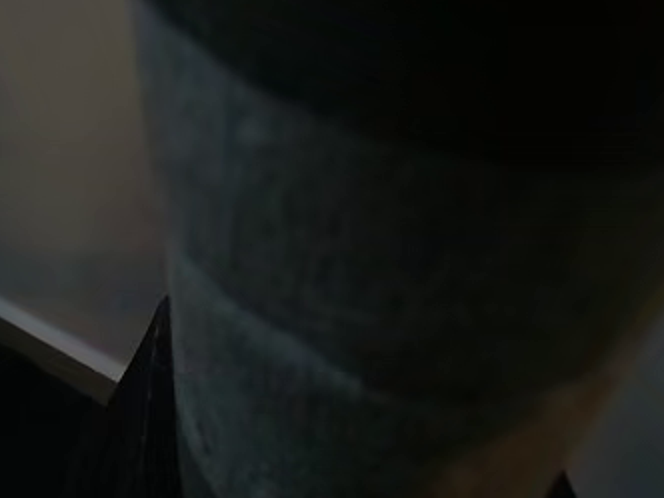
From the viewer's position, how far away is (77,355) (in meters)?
0.710

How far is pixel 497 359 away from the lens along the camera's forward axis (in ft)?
0.163

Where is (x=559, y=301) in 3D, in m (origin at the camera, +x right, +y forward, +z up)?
(0.013, 0.049, -0.003)

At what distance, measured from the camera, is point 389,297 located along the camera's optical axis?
0.154 ft

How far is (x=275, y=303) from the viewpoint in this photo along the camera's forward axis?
0.050m

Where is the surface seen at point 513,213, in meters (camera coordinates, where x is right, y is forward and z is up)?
(0.010, 0.045, 0.002)

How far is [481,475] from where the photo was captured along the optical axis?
56 millimetres

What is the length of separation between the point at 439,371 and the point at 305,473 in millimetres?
13

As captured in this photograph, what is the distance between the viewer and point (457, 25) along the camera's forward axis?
42 mm

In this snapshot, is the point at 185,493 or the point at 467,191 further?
the point at 185,493

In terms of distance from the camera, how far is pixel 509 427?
0.177 feet

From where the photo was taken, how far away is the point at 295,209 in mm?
46

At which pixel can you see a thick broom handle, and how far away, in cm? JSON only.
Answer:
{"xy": [413, 331], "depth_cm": 4.8}
